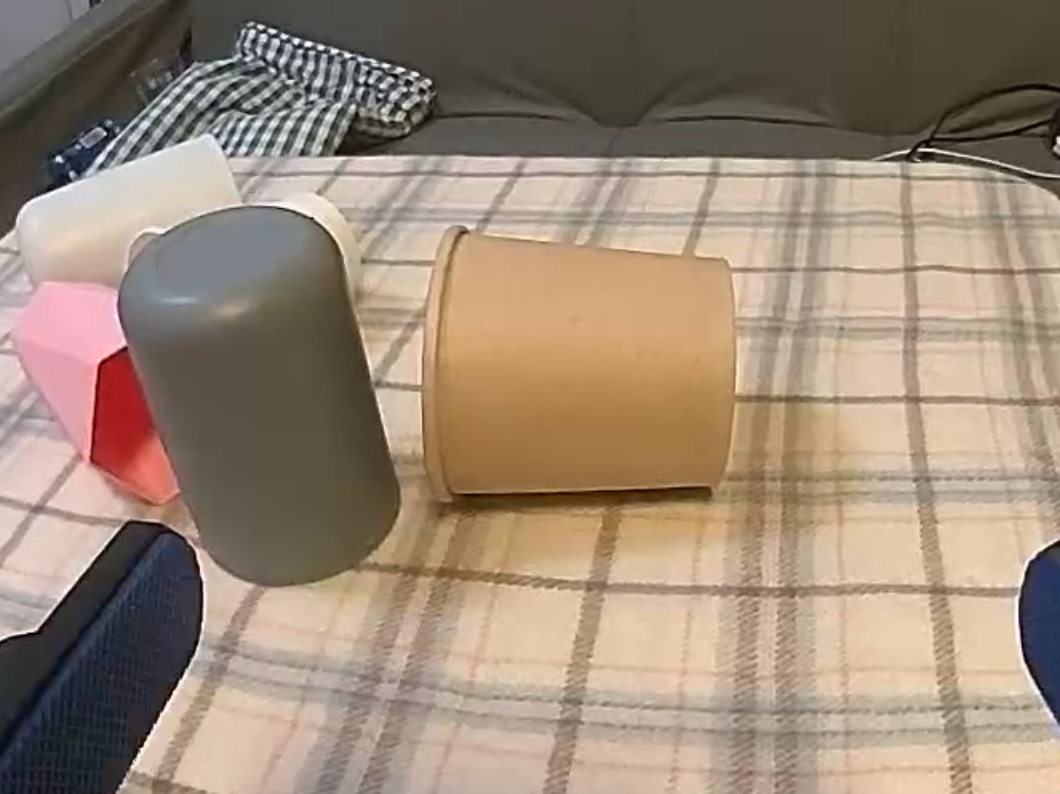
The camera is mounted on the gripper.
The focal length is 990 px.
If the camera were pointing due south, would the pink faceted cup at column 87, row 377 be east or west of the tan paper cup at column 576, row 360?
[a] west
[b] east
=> b
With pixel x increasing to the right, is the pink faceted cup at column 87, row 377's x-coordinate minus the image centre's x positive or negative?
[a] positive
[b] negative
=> b
